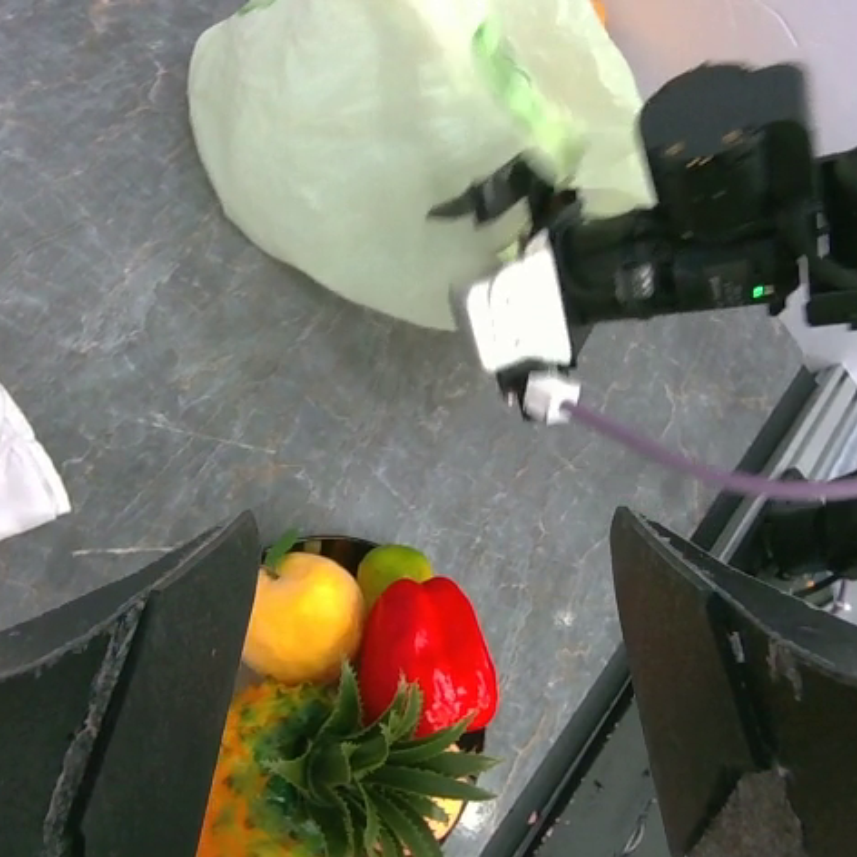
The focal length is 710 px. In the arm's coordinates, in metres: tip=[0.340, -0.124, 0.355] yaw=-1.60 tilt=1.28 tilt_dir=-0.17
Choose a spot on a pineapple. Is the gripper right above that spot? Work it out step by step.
Pineapple: pixel (318, 788)
Going straight down, the gripper lands at: (193, 647)
Error right in the image ~ 0.043 m
Error up in the image ~ -0.070 m
Image right, in the arm's axes = (cos(yaw), sin(yaw)) = (cos(-1.60), sin(-1.60)) = (-0.029, -1.000)
Image up, in the arm's axes = (-sin(yaw), cos(yaw)) = (1.000, -0.029)
Move = error right * image right + error up * image up = 0.043 * (-0.029, -1.000) + (-0.070) * (1.000, -0.029) = (-0.071, -0.041) m
Target = tip + move = (0.340, -0.124) + (-0.071, -0.041) = (0.269, -0.165) m
Length of the move = sqrt((-0.071)**2 + (-0.041)**2) = 0.082 m
Lined up (within 0.02 m)? 0.082 >= 0.02, so no
